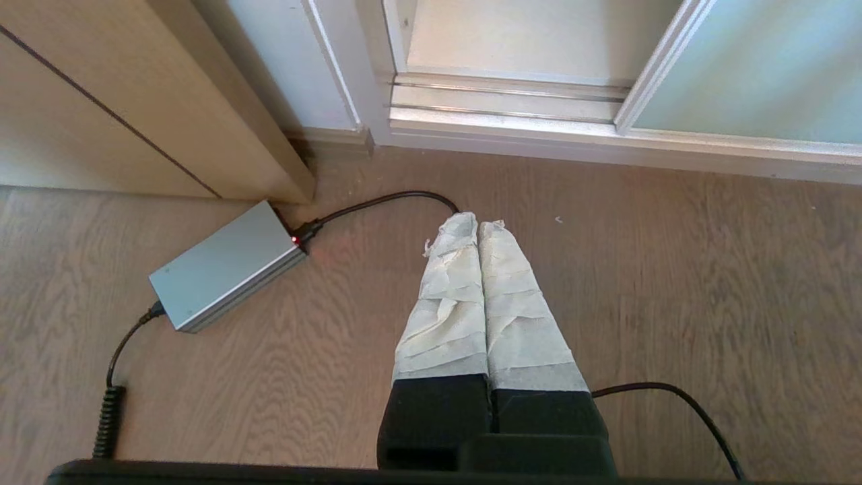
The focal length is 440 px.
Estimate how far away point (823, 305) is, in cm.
66.4
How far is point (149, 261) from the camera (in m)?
0.726
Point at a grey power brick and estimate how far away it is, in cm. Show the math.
Pixel: (225, 265)
Edges: (164, 309), (286, 229)
Size in the image = sqrt((286 - 164)^2 + (309 - 229)^2) = 146 px
Physical size: about 21.1 cm
Distance from the camera = focal length * physical size / size in the image = 440 * 21.1 / 146 = 63.6 cm
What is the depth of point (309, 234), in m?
0.721
